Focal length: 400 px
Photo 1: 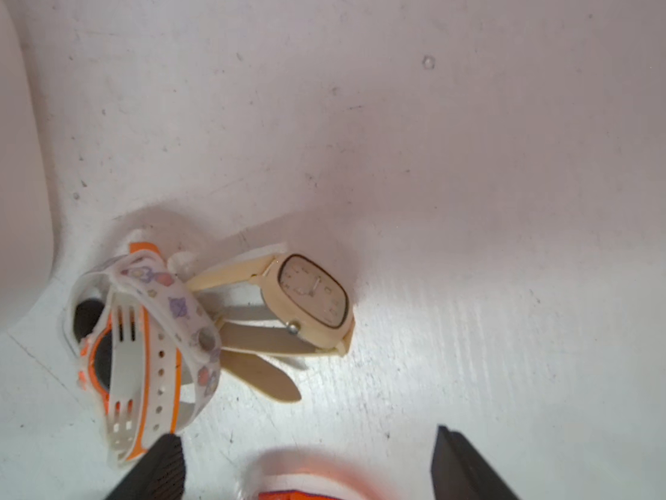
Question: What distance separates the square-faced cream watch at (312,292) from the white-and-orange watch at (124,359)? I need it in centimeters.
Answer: ~7 centimeters

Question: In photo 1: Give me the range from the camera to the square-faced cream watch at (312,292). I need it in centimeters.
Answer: ~14 centimeters

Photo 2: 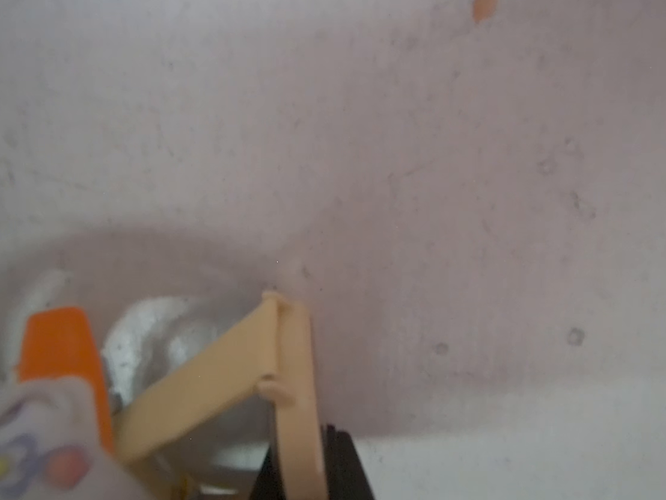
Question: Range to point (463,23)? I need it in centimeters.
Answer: ~8 centimeters

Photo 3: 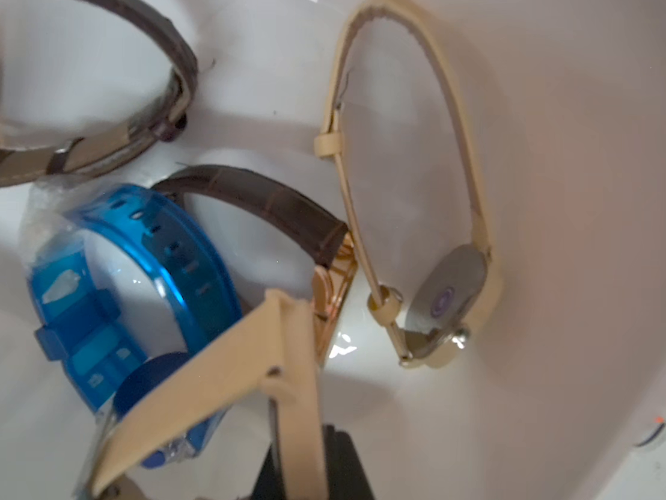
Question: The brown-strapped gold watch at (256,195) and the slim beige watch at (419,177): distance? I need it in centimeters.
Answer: ~5 centimeters

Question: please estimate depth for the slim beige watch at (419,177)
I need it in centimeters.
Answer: ~12 centimeters

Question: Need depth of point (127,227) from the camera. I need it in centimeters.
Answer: ~10 centimeters

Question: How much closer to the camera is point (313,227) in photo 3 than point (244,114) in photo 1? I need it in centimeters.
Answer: 4 centimeters

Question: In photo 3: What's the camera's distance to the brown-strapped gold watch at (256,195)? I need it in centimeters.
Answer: ~11 centimeters

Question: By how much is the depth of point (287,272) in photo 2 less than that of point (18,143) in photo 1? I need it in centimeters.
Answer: 5 centimeters

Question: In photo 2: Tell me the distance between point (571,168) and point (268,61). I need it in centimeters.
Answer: ~7 centimeters

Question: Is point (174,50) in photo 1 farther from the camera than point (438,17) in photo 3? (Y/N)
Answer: Y

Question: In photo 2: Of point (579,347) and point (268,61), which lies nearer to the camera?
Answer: Point (268,61)

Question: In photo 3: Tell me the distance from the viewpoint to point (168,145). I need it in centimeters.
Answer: ~12 centimeters

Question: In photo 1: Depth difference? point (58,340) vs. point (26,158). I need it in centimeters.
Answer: ~3 centimeters

